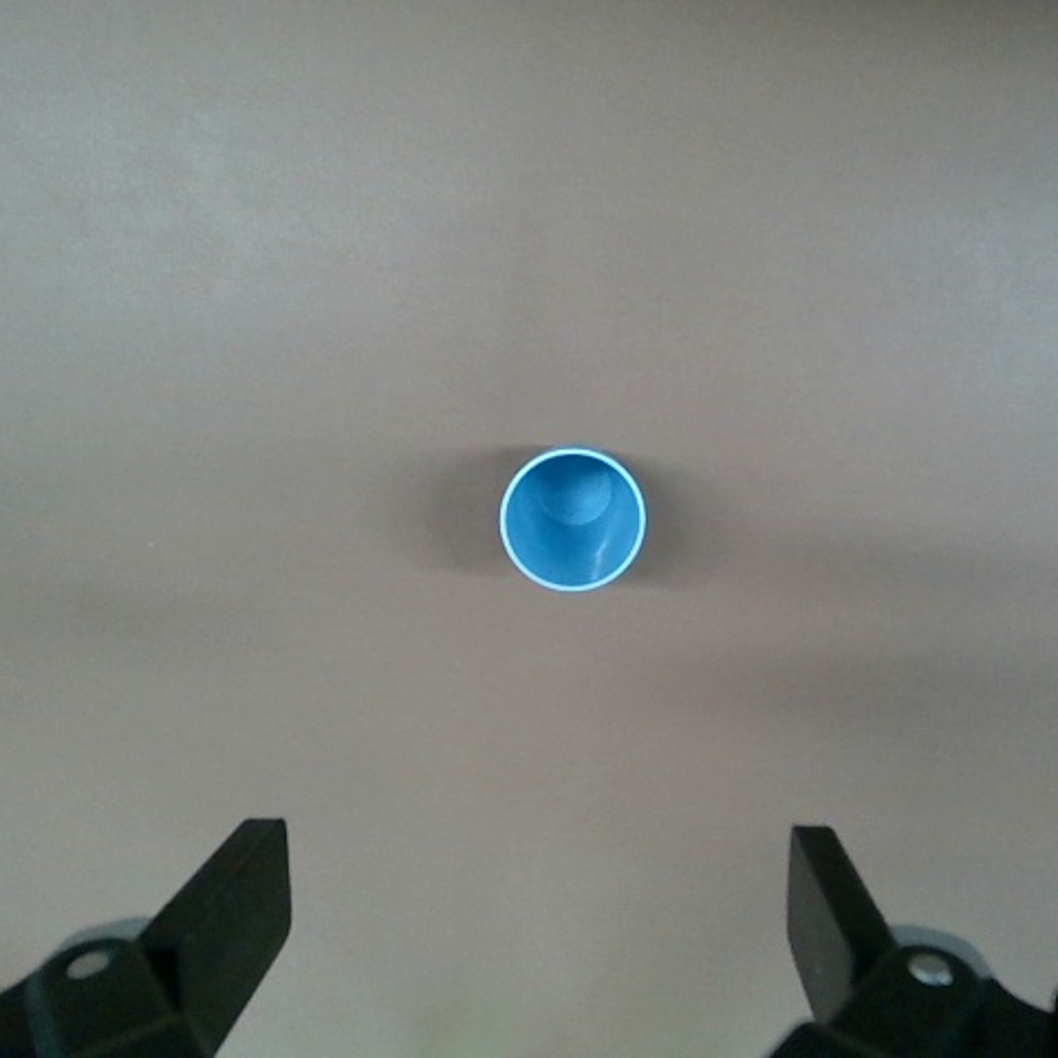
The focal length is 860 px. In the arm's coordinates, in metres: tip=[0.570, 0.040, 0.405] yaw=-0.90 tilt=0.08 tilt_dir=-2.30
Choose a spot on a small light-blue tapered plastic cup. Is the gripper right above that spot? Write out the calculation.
Small light-blue tapered plastic cup: at (569, 508)
Going straight down, the gripper lands at: (572, 505)
Offset right in the image ≈ -0.001 m
Offset up in the image ≈ -0.002 m
Image right, in the arm's axes = (cos(yaw), sin(yaw)) = (cos(-0.90), sin(-0.90)) = (0.622, -0.783)
Image up, in the arm's axes = (-sin(yaw), cos(yaw)) = (0.783, 0.622)
Move = offset right × image right + offset up × image up = -0.001 × (0.622, -0.783) + (-0.002) × (0.783, 0.622) = (-0.002, 0.000) m
New position = tip + move = (0.570, 0.040) + (-0.002, 0.000) = (0.568, 0.040) m
Distance to move = √((-0.002)² + 0.000²) = 0.002 m
Lined up (within 0.02 m)? 0.002 < 0.02, so yes
